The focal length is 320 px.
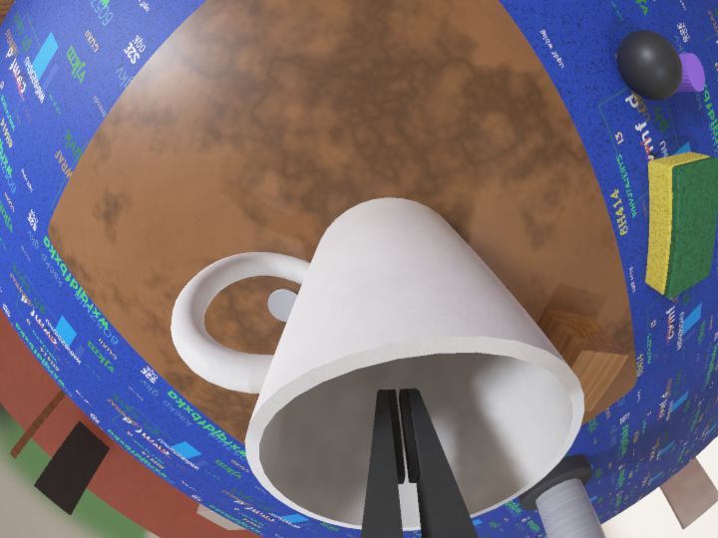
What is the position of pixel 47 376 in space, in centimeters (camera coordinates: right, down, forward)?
(-205.6, 70.7, 128.5)

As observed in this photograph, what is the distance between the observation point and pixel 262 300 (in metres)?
0.17

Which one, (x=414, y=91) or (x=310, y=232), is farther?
(x=310, y=232)

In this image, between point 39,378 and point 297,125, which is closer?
point 297,125

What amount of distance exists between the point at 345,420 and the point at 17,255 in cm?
30.6

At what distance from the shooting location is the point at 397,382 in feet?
0.45

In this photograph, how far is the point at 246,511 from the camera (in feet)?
0.94

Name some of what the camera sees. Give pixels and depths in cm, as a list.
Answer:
- sponge [681,221]: 11.6 cm
- coin [282,303]: 16.6 cm
- ball [646,69]: 8.5 cm
- block [584,351]: 12.8 cm
- mug [378,318]: 5.2 cm

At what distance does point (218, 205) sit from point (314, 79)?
0.08m

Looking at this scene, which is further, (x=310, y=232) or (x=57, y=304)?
(x=57, y=304)

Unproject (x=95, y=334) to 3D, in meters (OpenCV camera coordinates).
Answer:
(-0.208, 0.052, 0.187)

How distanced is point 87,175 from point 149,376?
15.3 centimetres

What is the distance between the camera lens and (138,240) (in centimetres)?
15.5

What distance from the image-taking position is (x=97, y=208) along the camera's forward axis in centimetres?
14.7

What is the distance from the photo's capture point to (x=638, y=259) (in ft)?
0.51

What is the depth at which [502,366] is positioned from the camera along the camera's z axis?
0.10 metres

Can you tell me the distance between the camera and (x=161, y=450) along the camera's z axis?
243mm

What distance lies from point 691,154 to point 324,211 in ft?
0.79
